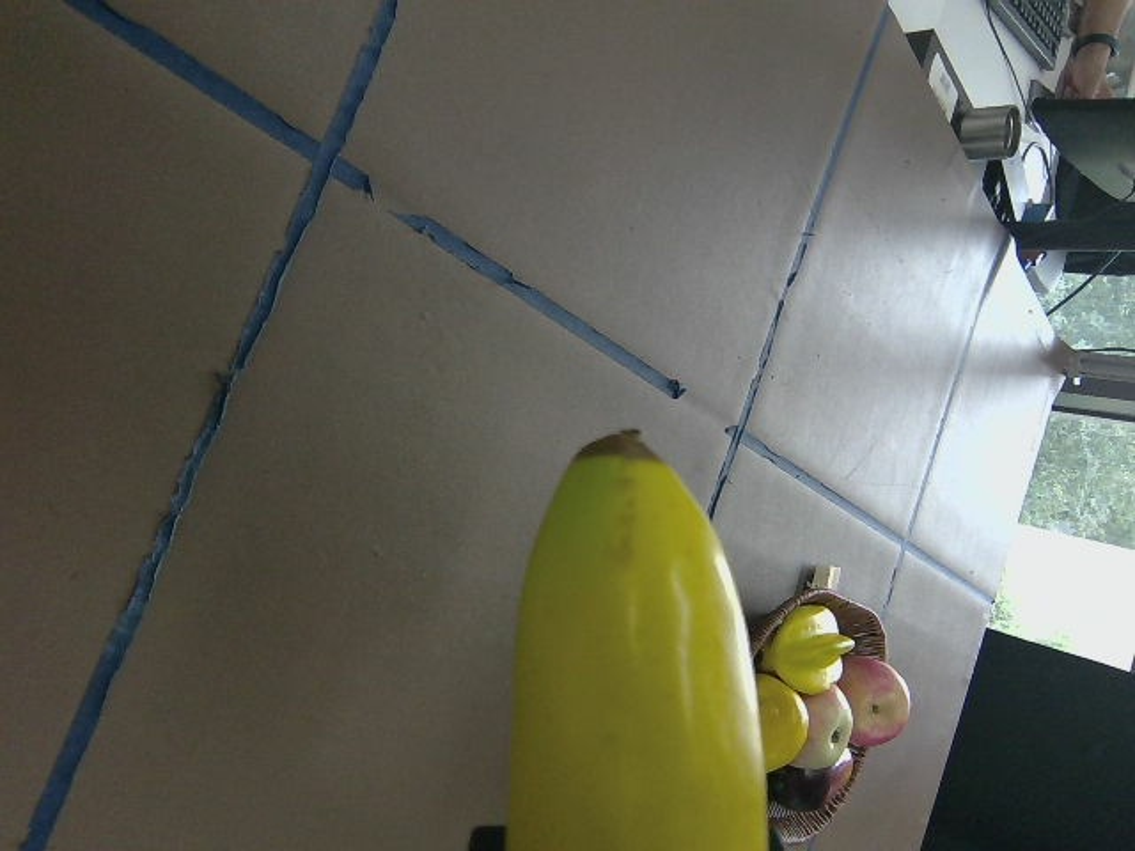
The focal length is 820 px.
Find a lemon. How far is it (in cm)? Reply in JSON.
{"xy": [782, 708], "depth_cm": 65.0}
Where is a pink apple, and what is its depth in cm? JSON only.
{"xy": [876, 692], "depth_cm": 77.4}
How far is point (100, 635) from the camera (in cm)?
34.1
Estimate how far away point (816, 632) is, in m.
0.685
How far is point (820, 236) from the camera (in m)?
0.694
